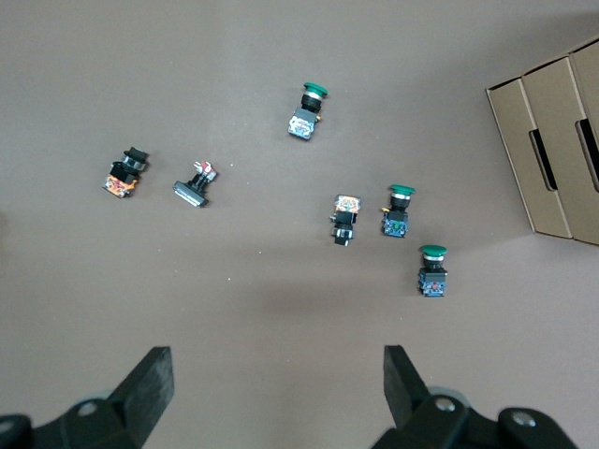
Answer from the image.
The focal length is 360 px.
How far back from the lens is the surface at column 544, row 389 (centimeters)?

The camera is 61.8 centimeters from the surface at column 544, row 389.

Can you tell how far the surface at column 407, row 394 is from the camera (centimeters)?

11.5 centimeters from the camera.

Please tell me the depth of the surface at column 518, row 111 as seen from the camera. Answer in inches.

It's 20.0 inches away.

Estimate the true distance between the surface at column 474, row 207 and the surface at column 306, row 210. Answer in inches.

Best guess: 10.7 inches.

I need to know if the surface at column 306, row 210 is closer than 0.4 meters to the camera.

no

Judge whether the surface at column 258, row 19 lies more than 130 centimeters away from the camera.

no

